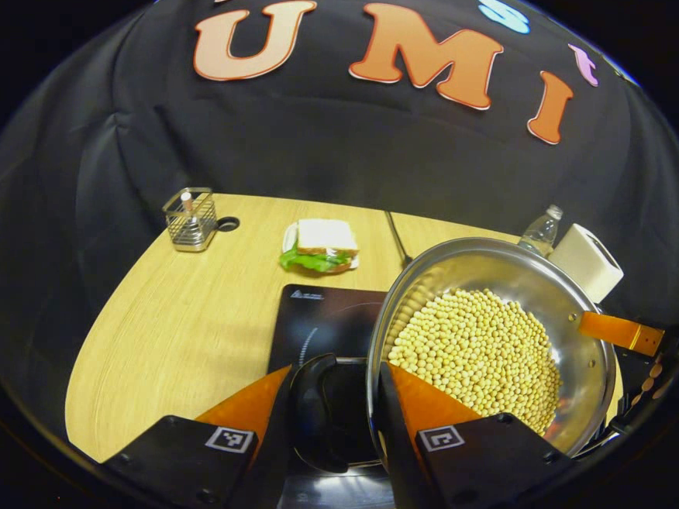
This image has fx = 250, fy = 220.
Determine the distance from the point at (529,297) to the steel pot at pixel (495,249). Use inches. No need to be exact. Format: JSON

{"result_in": 3}

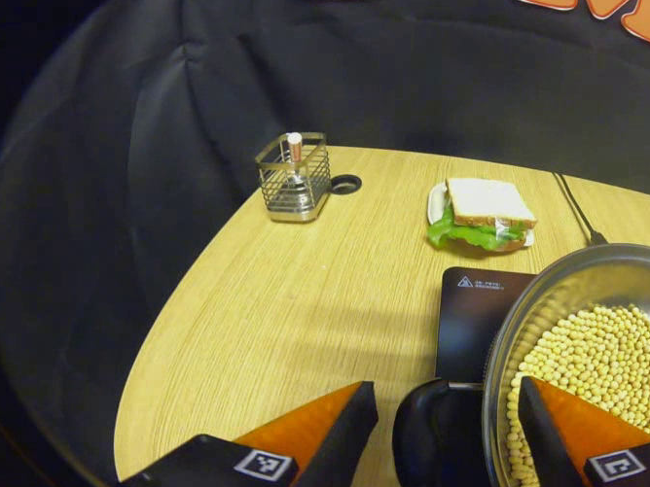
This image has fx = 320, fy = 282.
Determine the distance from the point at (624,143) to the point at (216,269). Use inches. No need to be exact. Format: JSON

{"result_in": 29}

